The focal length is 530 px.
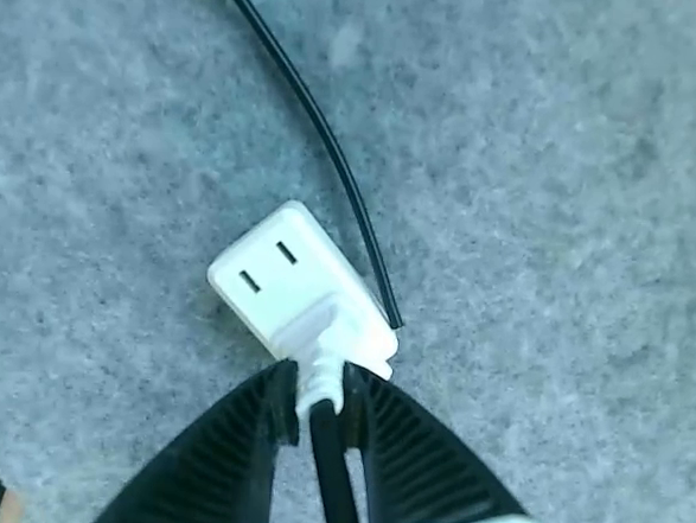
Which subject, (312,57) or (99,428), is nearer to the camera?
(312,57)

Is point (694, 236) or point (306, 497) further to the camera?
point (306, 497)

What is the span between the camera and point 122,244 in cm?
12.0

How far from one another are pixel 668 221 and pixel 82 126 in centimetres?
12.5

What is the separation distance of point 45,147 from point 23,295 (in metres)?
0.04

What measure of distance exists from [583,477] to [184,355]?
0.354 feet

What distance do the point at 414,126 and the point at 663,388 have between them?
3.53 inches

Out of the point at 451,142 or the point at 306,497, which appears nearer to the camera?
the point at 451,142

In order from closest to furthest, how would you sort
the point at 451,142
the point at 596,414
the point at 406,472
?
the point at 406,472, the point at 451,142, the point at 596,414

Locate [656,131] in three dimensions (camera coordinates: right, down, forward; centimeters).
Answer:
(6.3, -2.7, 10.9)

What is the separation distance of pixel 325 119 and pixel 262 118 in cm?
1.3

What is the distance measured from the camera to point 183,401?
134mm

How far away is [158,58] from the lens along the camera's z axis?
4.17 inches

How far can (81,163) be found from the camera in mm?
114

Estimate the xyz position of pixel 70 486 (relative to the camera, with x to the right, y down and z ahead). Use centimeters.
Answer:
(-7.5, 6.1, 14.5)

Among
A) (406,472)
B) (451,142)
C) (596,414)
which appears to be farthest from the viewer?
(596,414)

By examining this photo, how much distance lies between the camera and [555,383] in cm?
13.0

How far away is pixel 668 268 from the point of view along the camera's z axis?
11.9 cm

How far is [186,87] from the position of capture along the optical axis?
0.11 meters

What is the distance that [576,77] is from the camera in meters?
0.11

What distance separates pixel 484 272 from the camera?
0.12m

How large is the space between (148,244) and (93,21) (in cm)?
4.5

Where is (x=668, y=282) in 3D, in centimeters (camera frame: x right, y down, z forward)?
(7.2, 0.5, 12.0)
